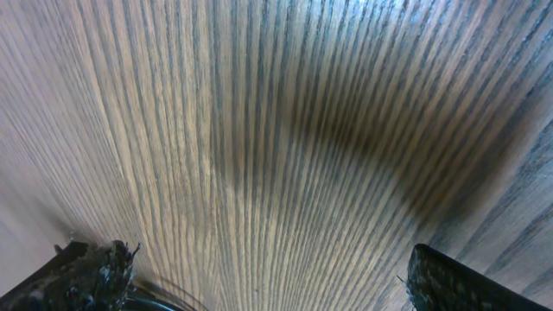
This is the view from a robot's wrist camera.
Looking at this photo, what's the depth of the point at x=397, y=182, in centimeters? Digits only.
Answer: 9.3
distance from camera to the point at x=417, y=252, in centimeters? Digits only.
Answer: 9.1
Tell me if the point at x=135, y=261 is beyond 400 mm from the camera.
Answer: nope
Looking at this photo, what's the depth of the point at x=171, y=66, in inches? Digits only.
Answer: 4.2
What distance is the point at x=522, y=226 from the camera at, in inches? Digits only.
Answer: 3.2
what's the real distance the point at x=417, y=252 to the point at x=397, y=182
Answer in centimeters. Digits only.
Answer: 2.4
